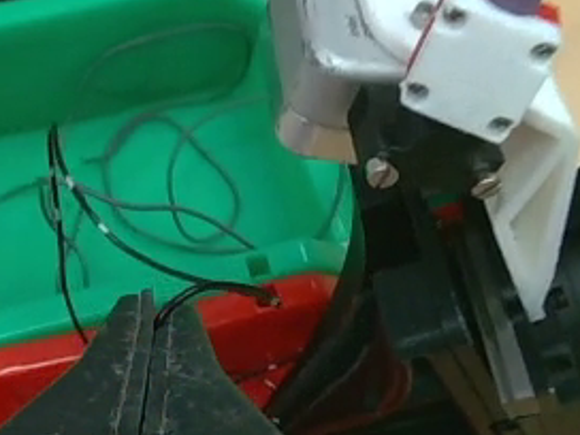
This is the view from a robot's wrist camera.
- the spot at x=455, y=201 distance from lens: 19 cm
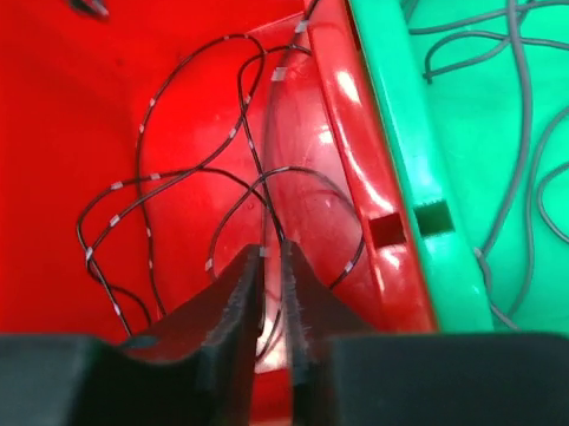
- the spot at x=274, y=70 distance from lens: 20 cm
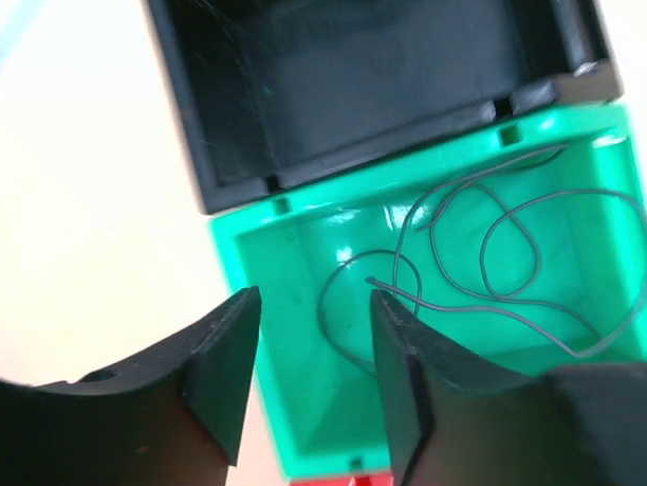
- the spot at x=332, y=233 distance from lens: 25 cm
